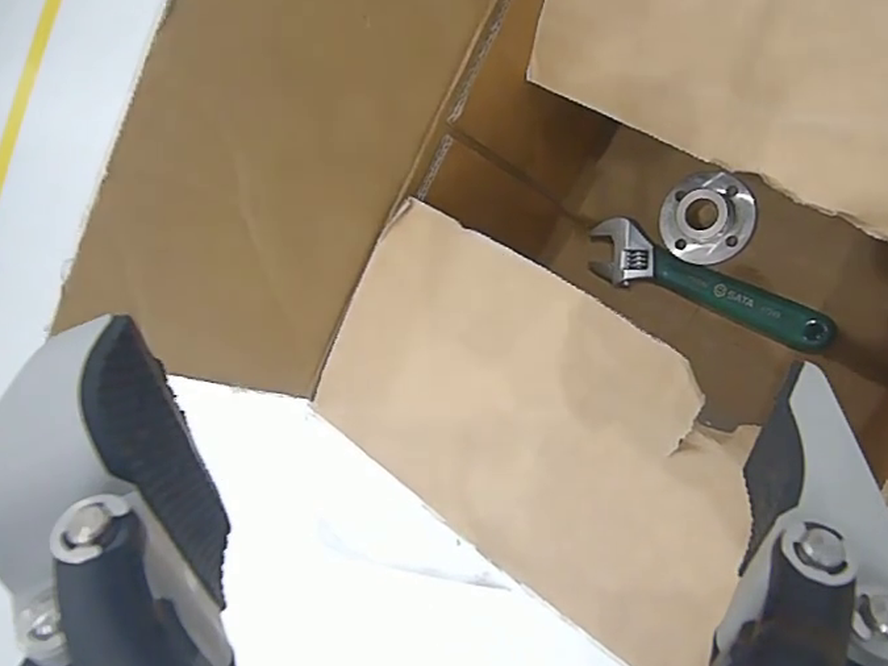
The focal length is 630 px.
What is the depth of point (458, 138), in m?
0.308
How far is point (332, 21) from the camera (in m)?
0.266
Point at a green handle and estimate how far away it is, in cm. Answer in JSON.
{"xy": [770, 315], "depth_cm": 35.9}
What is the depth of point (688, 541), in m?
0.232
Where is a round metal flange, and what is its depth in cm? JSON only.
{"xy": [705, 223], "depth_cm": 38.4}
